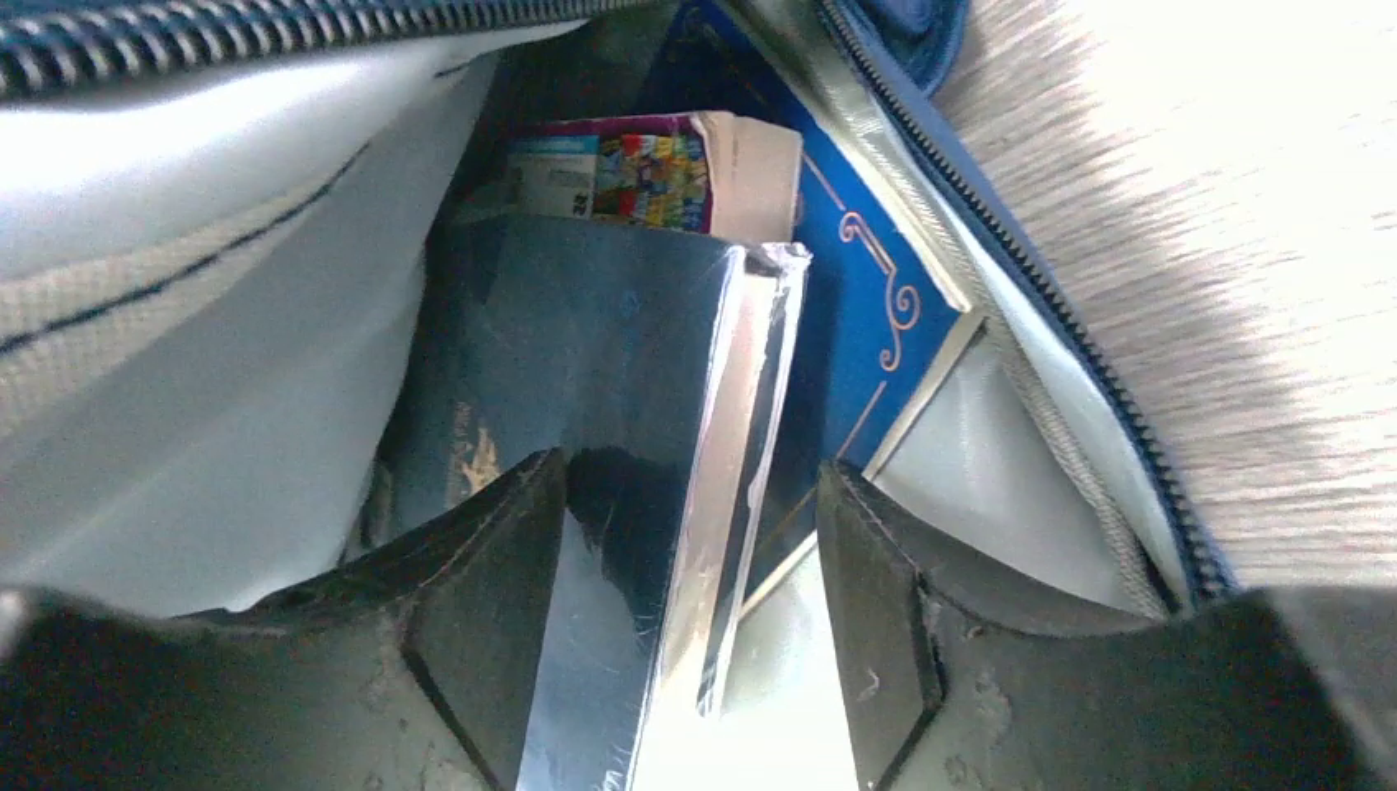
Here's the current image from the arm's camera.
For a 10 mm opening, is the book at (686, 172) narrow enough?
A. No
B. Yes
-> A. No
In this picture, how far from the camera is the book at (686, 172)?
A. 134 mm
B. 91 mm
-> A. 134 mm
